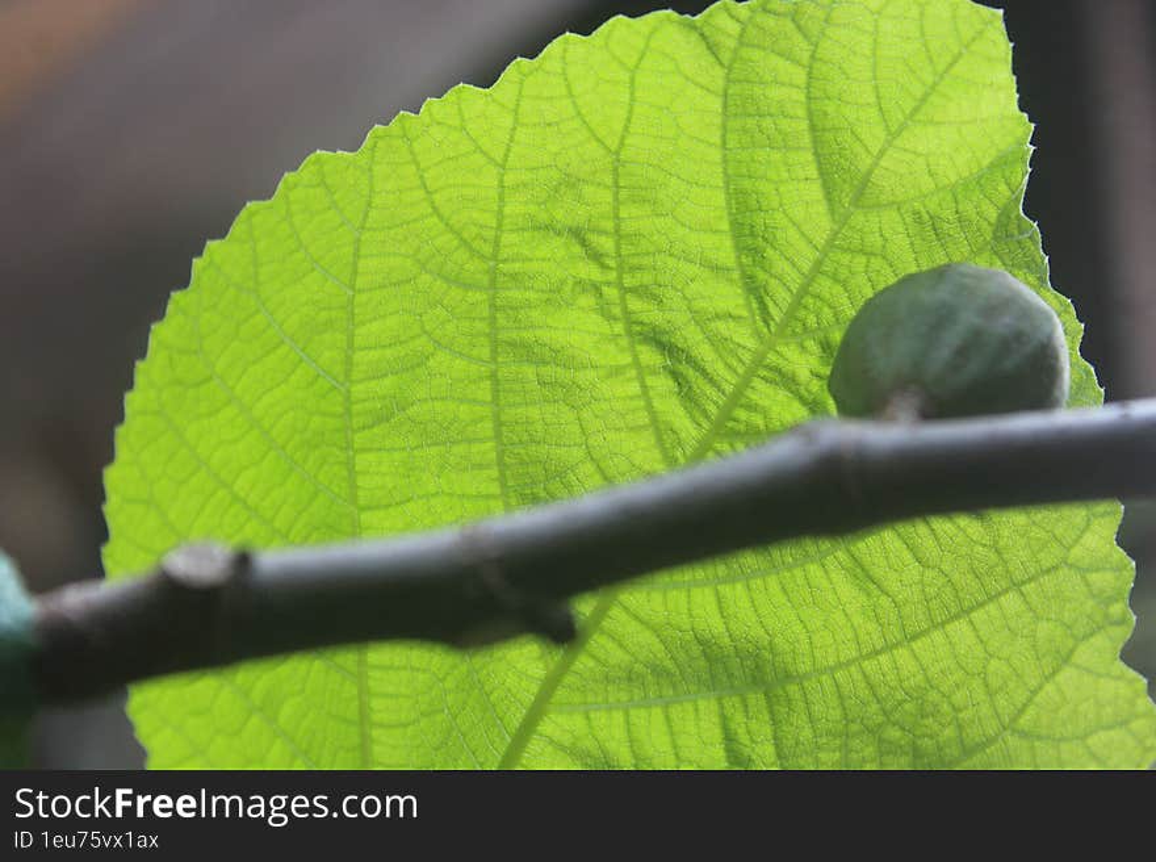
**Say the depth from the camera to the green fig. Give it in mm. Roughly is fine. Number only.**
194

